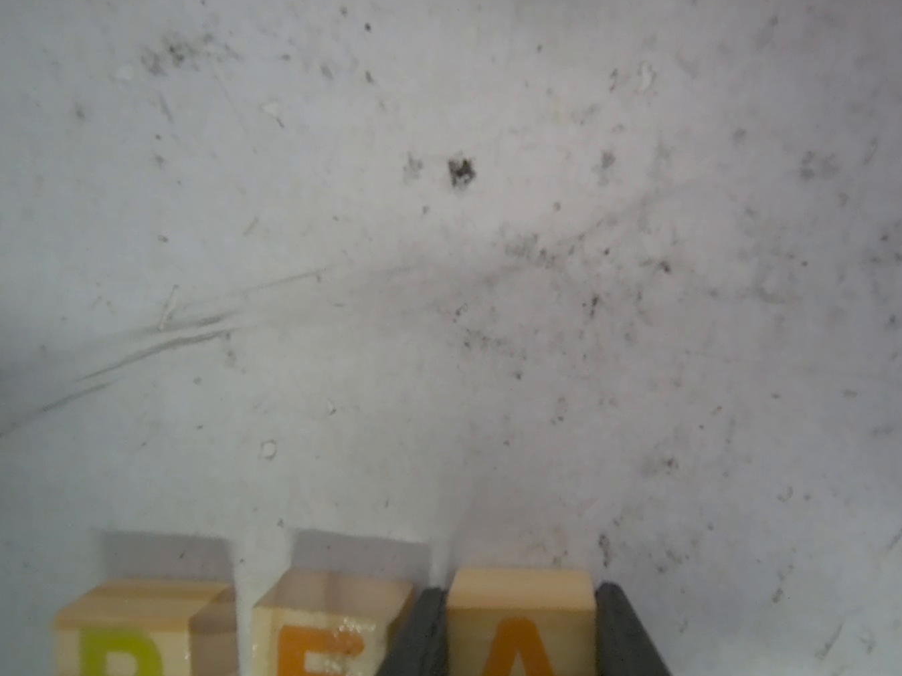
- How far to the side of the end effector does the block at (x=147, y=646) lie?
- Left by 3.0 inches.
